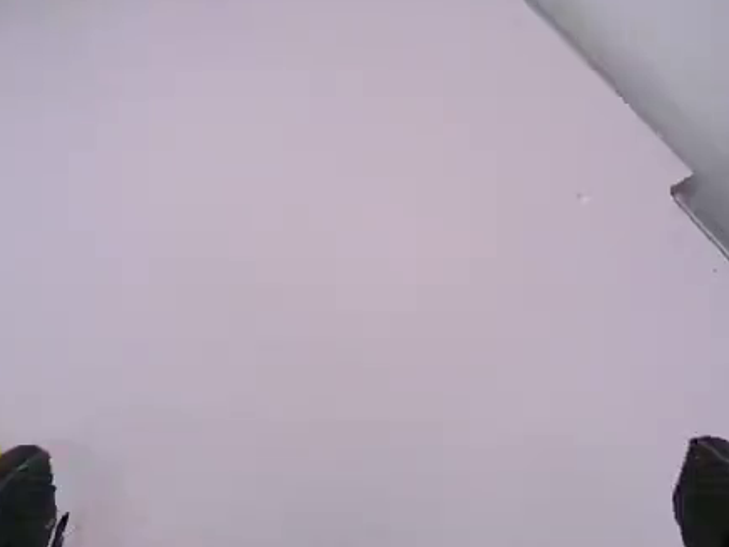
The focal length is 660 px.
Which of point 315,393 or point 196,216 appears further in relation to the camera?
point 196,216

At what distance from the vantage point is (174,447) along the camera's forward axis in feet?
0.858

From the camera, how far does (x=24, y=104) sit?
0.327m

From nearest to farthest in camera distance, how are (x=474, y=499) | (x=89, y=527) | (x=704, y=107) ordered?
(x=89, y=527) → (x=474, y=499) → (x=704, y=107)

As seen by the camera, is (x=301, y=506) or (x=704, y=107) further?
(x=704, y=107)

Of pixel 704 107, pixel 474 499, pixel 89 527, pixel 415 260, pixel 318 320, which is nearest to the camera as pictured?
pixel 89 527

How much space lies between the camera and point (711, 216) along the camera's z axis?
390 mm

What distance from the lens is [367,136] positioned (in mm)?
363

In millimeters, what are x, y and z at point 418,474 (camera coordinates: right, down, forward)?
(23, 83, 275)

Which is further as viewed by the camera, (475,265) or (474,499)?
(475,265)

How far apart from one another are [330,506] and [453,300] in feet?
0.372

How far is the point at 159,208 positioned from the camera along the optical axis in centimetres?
31.3

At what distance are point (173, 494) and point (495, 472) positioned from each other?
0.132 metres

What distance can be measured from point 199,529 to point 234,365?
66mm

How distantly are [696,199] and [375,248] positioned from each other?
0.692ft

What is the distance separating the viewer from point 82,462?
252 millimetres

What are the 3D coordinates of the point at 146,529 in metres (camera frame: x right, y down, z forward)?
(-0.080, 0.094, 0.245)

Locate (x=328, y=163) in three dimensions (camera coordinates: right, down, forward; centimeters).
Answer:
(-1.9, -5.9, 34.8)

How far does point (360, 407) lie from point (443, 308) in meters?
0.066

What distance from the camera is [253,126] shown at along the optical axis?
0.350 metres

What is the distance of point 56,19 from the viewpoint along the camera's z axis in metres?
0.361

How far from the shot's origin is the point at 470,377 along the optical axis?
0.302 metres

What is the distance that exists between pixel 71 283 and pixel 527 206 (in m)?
0.235
